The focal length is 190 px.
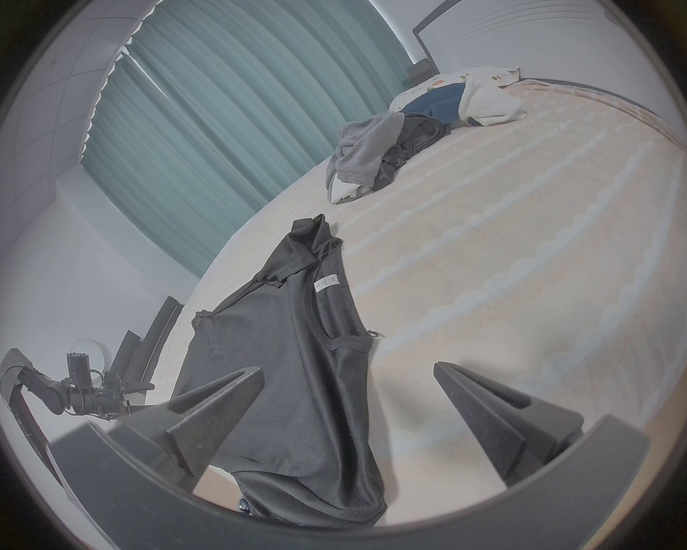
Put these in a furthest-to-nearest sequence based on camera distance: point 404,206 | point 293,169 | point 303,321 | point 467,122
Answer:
point 293,169 > point 467,122 > point 404,206 > point 303,321

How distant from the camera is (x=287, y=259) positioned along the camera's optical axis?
30.5cm

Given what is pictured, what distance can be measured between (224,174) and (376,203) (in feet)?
5.68

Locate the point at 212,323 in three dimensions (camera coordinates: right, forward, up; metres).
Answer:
(-0.353, 0.434, -0.132)

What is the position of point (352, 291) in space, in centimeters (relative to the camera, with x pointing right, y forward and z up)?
(1.1, 22.2, -2.0)

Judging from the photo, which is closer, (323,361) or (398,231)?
(323,361)

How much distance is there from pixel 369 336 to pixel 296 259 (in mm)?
175

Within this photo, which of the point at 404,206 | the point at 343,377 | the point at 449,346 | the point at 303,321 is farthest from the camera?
the point at 404,206

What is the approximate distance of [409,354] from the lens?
0.454 ft

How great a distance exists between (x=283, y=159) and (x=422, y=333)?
1662 mm

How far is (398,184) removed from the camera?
32.1 centimetres

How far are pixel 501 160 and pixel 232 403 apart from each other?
1.253 ft

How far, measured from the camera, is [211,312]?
485 mm

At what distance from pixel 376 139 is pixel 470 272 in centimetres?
31.6

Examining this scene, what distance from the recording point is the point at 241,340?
11.63 inches

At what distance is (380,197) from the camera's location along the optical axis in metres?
0.33

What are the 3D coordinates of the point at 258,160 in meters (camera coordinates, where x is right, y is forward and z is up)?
(-0.713, 1.337, 0.955)

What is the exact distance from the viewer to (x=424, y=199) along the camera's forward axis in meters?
0.25

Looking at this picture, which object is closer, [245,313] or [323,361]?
[323,361]

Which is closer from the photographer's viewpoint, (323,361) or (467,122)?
(323,361)

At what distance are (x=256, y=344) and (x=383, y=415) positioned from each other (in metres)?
0.22

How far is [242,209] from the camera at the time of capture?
1.64 m

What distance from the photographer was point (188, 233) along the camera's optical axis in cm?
177.2
